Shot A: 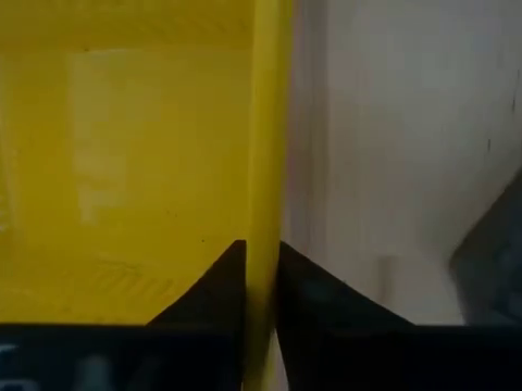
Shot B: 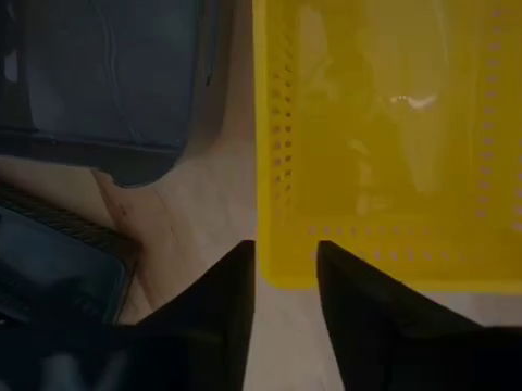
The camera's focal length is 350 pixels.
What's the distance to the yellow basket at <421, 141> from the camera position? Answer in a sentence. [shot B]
I'd estimate 189 millimeters.
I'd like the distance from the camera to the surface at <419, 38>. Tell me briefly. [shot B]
Estimated at 181 millimeters.
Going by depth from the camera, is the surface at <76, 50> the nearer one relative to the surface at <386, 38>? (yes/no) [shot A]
Yes.
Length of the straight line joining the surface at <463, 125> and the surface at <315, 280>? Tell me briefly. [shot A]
Roughly 187 millimeters.
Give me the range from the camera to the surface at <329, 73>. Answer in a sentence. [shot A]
It's about 233 millimeters away.
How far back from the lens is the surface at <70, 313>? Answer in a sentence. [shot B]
It's roughly 229 millimeters from the lens.
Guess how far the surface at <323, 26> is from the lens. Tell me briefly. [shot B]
185 millimeters or so.
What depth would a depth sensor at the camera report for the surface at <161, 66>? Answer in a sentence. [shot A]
It's roughly 173 millimeters from the lens.
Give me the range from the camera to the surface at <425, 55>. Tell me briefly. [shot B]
Close to 182 millimeters.
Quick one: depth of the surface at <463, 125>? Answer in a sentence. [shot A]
The camera is 218 millimeters from the surface at <463, 125>.
